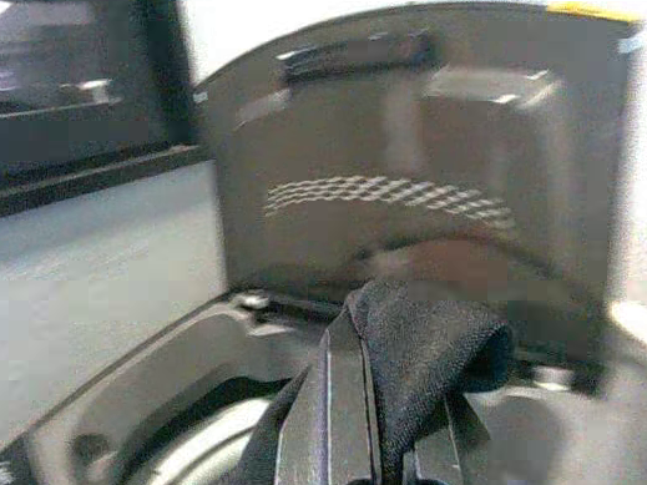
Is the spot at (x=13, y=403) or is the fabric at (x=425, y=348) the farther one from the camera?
spot at (x=13, y=403)
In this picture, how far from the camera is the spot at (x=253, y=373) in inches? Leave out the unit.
23.8
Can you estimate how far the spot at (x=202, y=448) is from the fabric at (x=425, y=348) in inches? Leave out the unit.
22.7
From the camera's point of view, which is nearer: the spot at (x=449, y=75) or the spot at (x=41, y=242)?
spot at (x=449, y=75)
